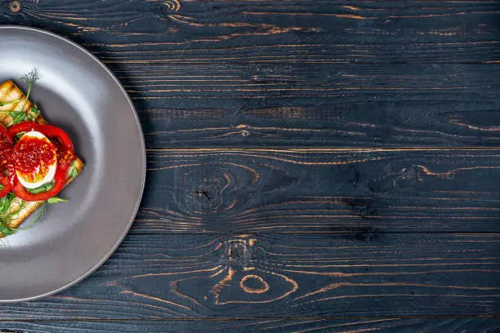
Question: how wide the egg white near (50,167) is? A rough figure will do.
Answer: roughly 4 cm

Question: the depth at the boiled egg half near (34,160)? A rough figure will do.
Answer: roughly 66 cm

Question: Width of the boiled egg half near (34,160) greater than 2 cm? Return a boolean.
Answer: true

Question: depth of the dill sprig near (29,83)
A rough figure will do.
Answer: roughly 69 cm

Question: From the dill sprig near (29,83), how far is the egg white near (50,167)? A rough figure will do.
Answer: roughly 9 cm

